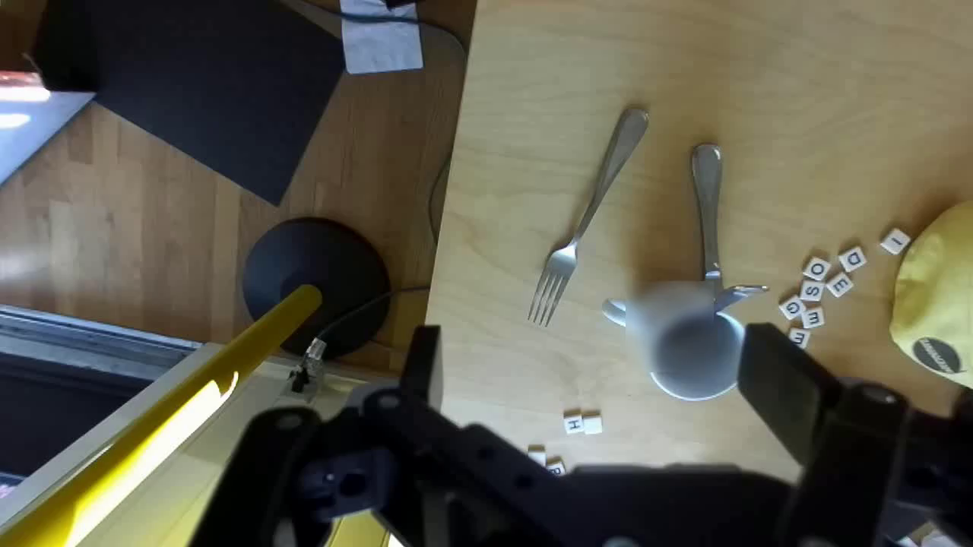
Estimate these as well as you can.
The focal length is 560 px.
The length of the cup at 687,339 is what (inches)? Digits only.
4.3
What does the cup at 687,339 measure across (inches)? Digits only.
2.8
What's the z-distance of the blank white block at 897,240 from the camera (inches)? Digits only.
19.8
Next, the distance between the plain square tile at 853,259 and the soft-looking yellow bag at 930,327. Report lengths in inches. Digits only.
3.5
